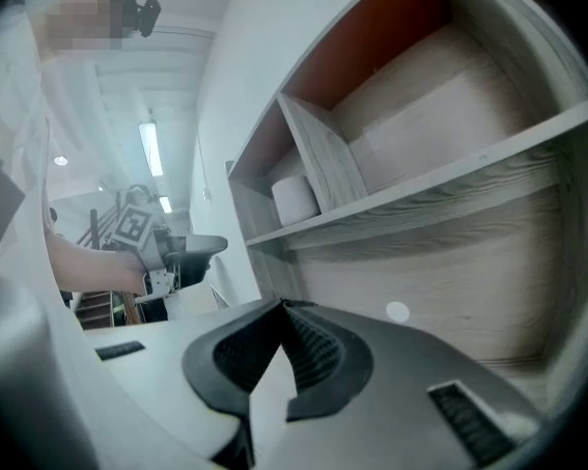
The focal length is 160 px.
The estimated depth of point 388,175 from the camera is 9.3 in.
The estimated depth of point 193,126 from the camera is 61.7 in.
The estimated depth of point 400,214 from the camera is 8.9 in.
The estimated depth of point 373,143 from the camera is 9.3 in.
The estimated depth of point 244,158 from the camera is 14.0 in.
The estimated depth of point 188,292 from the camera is 42.7 in.
